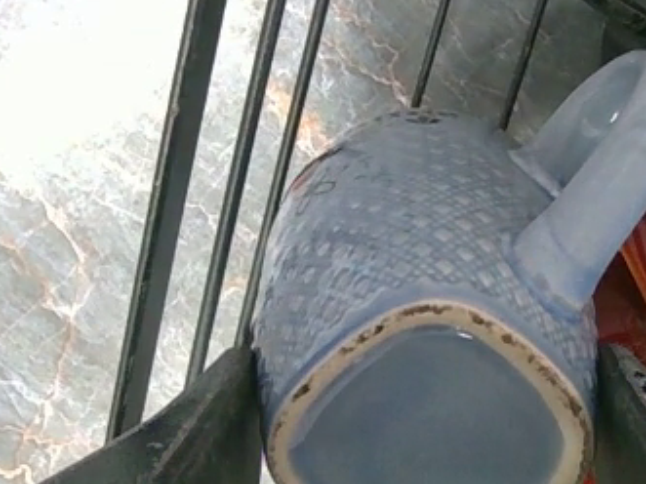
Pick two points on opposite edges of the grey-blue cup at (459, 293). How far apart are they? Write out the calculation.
Physical size ≈ 5.7 cm
Edge pixels: (269, 236), (595, 334)
Size in pixels = √((595 − 269)² + (334 − 236)²) = 340 px
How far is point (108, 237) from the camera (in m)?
0.27
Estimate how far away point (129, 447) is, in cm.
9.9
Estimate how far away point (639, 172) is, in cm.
13.3
